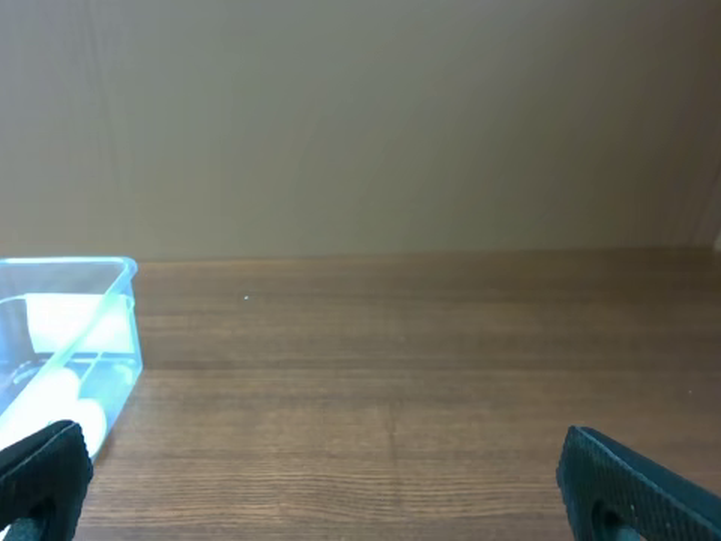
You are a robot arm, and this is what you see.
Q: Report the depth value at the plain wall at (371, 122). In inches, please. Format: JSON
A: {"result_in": 22.1}
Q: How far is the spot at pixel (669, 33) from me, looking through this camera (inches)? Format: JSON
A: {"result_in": 21.6}
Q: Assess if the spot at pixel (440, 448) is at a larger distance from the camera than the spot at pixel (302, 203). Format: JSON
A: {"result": false}
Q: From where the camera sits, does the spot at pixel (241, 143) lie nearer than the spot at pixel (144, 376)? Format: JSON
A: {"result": false}
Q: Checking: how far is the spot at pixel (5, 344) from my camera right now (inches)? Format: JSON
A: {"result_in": 15.8}
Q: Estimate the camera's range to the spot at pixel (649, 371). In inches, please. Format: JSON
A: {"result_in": 17.0}
